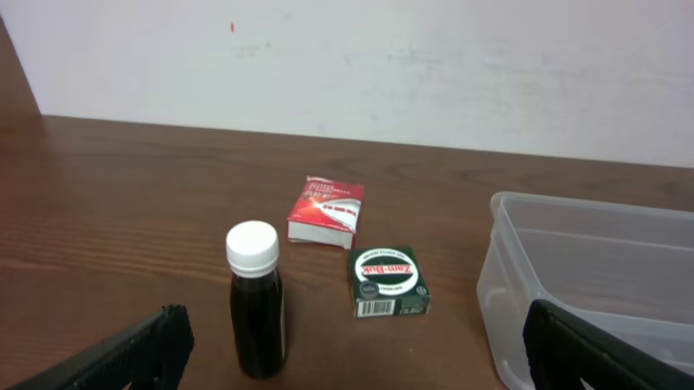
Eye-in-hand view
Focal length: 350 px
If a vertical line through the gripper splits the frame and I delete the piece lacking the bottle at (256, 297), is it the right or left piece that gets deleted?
right
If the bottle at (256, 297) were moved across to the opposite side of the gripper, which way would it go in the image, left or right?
right
